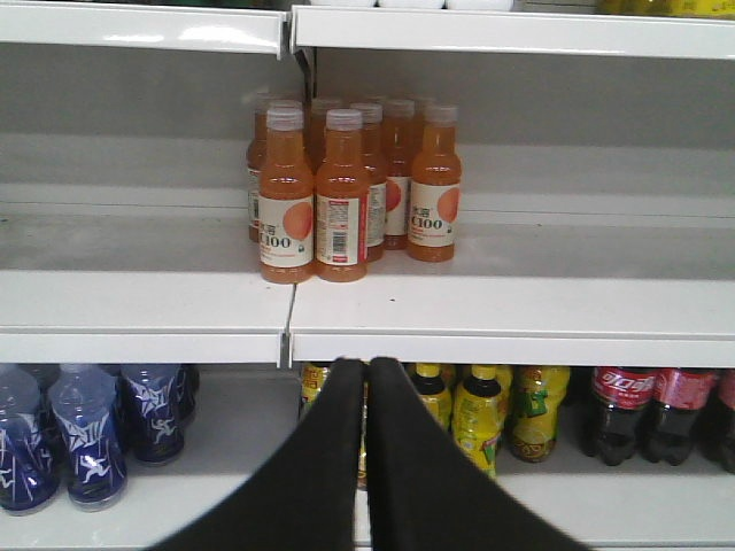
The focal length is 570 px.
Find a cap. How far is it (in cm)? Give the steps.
Location: (340, 119)
Edges: (326, 119), (361, 119)
Apparent size = 361 - 326 = 35 px
Physical size ~ 3.7 cm
Depth = focal length * physical size / apparent size = 570 * 3.7 / 35 = 60.3 cm
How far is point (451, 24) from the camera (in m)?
0.449
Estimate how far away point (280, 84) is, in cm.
80.2
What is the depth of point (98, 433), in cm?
69.0
